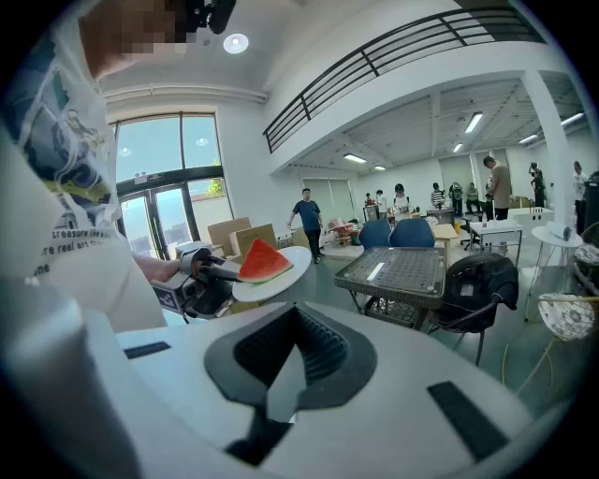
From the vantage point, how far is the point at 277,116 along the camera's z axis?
2.98 m

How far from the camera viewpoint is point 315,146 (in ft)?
8.76

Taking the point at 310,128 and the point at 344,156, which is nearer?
the point at 310,128

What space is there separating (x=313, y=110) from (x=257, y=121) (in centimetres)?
209.1

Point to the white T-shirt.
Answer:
(57, 224)

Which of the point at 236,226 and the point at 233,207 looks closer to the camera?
the point at 236,226

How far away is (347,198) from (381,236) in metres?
5.25

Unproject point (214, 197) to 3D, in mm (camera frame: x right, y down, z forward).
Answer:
(-2092, -943, 3150)

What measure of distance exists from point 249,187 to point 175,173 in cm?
183.7

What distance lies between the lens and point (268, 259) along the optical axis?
0.762 ft

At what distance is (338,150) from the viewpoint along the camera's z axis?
11.582 feet

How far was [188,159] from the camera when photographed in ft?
8.69

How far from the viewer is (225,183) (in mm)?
3252

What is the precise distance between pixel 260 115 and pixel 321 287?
4.97 metres

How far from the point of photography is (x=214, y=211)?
3157 millimetres

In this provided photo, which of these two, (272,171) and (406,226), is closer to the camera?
(406,226)

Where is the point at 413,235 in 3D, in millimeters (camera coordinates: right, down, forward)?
(1107, -3, 1146)

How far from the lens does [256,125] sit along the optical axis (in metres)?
3.46
